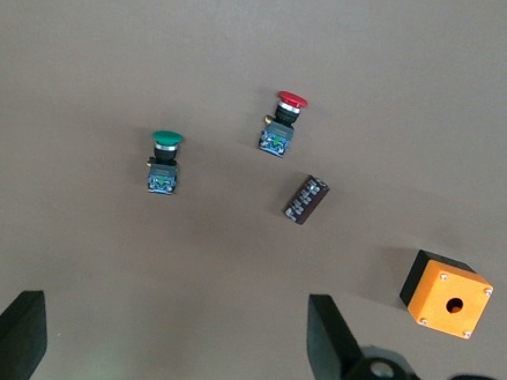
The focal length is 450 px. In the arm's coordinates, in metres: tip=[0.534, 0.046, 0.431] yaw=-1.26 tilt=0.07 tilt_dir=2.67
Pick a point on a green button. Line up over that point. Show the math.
Green button: at (165, 138)
Where the gripper would land: (216, 132)
Error right in the image ≈ -0.064 m
Error up in the image ≈ -0.003 m
Image right, in the arm's axes = (cos(yaw), sin(yaw)) = (cos(-1.26), sin(-1.26)) = (0.306, -0.952)
Image up, in the arm's axes = (-sin(yaw), cos(yaw)) = (0.952, 0.306)
Move = error right * image right + error up * image up = -0.064 * (0.306, -0.952) + (-0.003) * (0.952, 0.306) = (-0.022, 0.060) m
Target = tip + move = (0.534, 0.046) + (-0.022, 0.060) = (0.512, 0.106) m
Distance to move = sqrt((-0.022)^2 + 0.060^2) = 0.064 m
Already lined up (within 0.02 m)? 0.064 >= 0.02, so no
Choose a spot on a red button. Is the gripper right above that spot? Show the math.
Red button: at (289, 97)
Where the gripper would land: (216, 132)
Error right in the image ≈ 0.093 m
Error up in the image ≈ 0.047 m
Image right, in the arm's axes = (cos(yaw), sin(yaw)) = (cos(-1.26), sin(-1.26)) = (0.306, -0.952)
Image up, in the arm's axes = (-sin(yaw), cos(yaw)) = (0.952, 0.306)
Move = error right * image right + error up * image up = 0.093 * (0.306, -0.952) + 0.047 * (0.952, 0.306) = (0.073, -0.074) m
Target = tip + move = (0.534, 0.046) + (0.073, -0.074) = (0.607, -0.028) m
Distance to move = sqrt(0.073^2 + (-0.074)^2) = 0.104 m
Lined up (within 0.02 m)? 0.104 >= 0.02, so no
